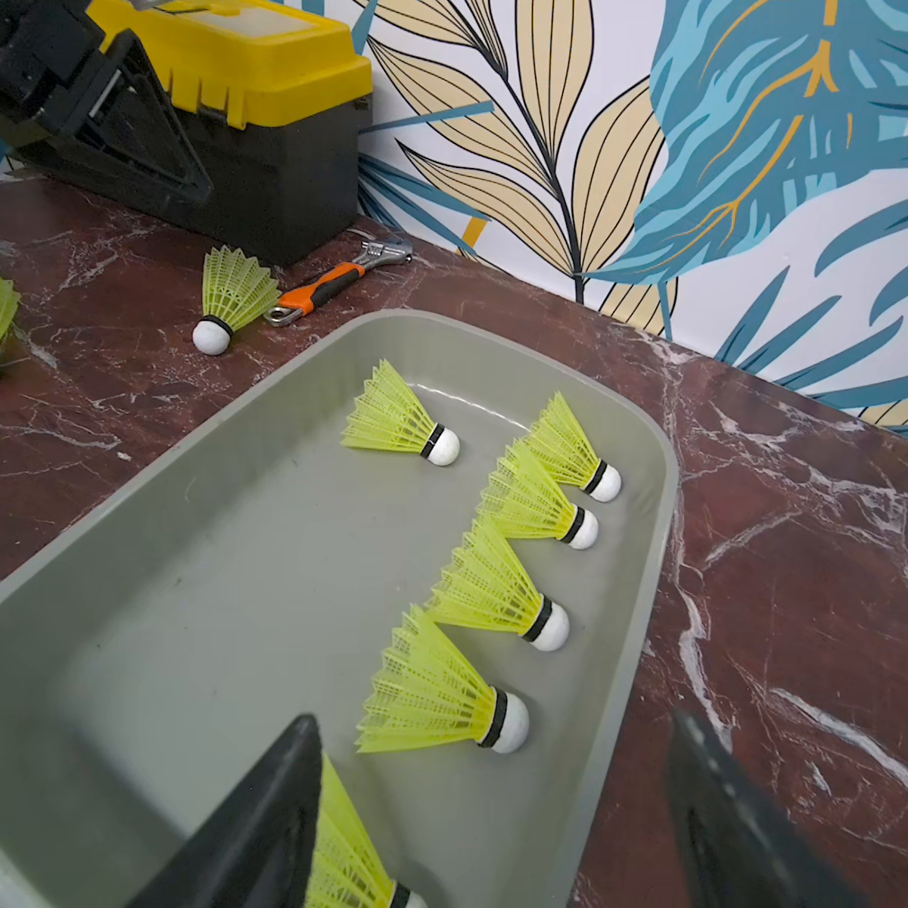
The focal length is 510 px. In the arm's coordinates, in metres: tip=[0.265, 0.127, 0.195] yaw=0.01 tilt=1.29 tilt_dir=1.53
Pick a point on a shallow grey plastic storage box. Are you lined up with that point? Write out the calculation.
Shallow grey plastic storage box: pixel (203, 616)
Going straight down, the gripper lands at: (420, 906)
Error right in the image: about -0.132 m
Error up in the image: about 0.111 m
Image right, in the arm's axes = (cos(yaw), sin(yaw)) = (cos(0.01), sin(0.01)) = (1.000, 0.010)
Image up, in the arm's axes = (-sin(yaw), cos(yaw)) = (-0.010, 1.000)
Move = error right * image right + error up * image up = -0.132 * (1.000, 0.010) + 0.111 * (-0.010, 1.000) = (-0.133, 0.110) m
Target = tip + move = (0.265, 0.127) + (-0.133, 0.110) = (0.132, 0.237) m
Length of the move = sqrt((-0.133)^2 + 0.110^2) = 0.173 m
Lined up (within 0.02 m)? 0.173 >= 0.02, so no
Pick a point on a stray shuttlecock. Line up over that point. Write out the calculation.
Stray shuttlecock: pixel (239, 285)
Going straight down, the gripper lands at: (420, 906)
Error right in the image: about -0.195 m
Error up in the image: about 0.363 m
Image right, in the arm's axes = (cos(yaw), sin(yaw)) = (cos(0.01), sin(0.01)) = (1.000, 0.010)
Image up, in the arm's axes = (-sin(yaw), cos(yaw)) = (-0.010, 1.000)
Move = error right * image right + error up * image up = -0.195 * (1.000, 0.010) + 0.363 * (-0.010, 1.000) = (-0.199, 0.361) m
Target = tip + move = (0.265, 0.127) + (-0.199, 0.361) = (0.066, 0.488) m
Length of the move = sqrt((-0.199)^2 + 0.361^2) = 0.412 m
Lined up to begin with (within 0.02 m)? 0.412 >= 0.02, so no
